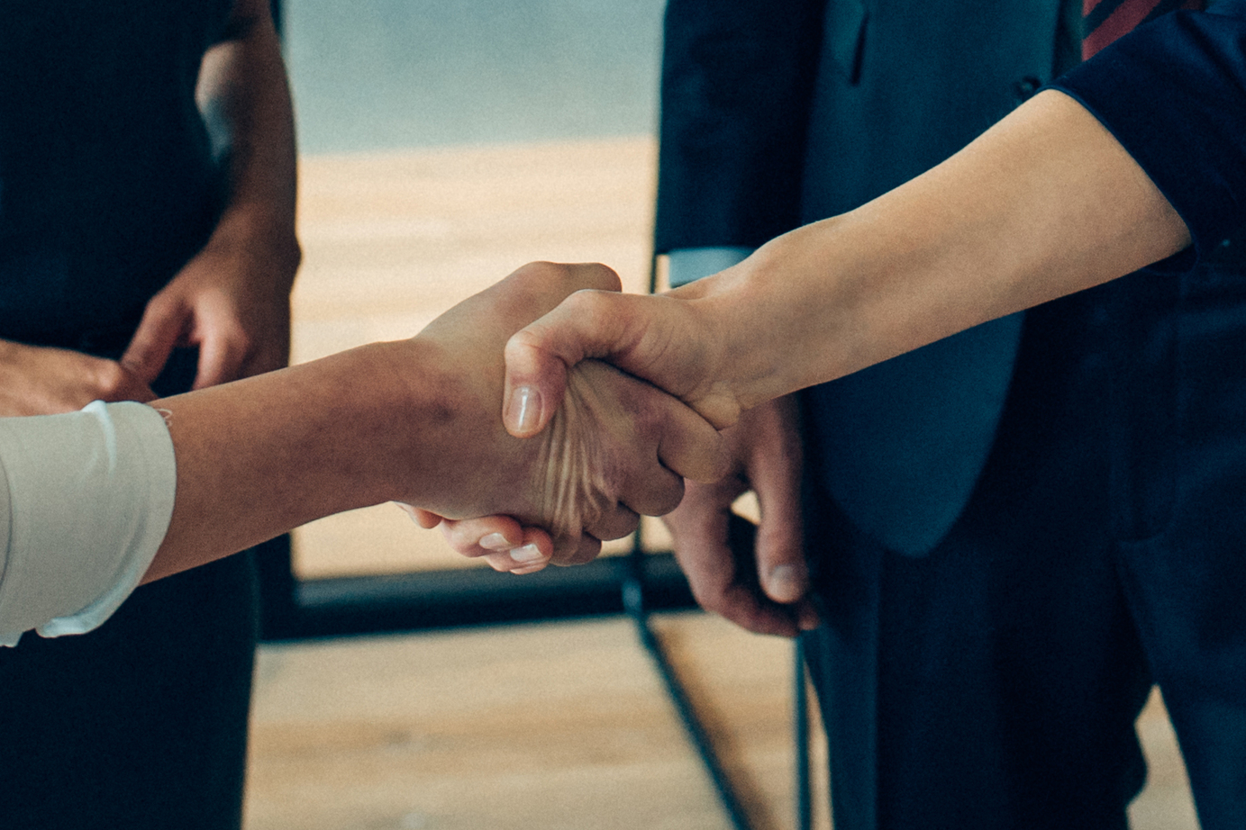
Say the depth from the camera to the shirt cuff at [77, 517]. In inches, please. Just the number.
42.7
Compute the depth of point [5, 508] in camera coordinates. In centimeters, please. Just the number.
106.2
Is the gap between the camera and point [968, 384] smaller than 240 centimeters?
yes
